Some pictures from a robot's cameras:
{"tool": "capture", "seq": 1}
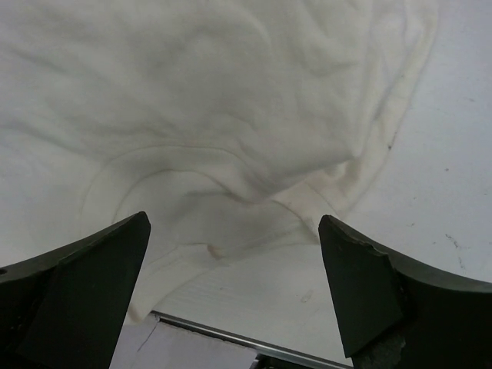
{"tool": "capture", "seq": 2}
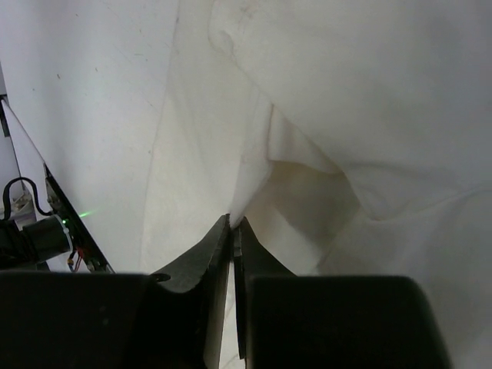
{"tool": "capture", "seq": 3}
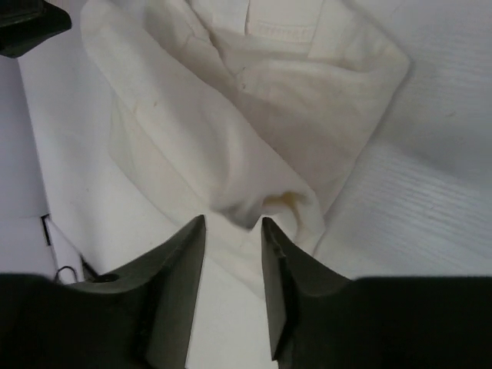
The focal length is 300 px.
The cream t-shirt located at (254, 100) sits 134mm from the gripper's fingertips.
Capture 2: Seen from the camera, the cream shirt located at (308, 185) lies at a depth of 141mm.
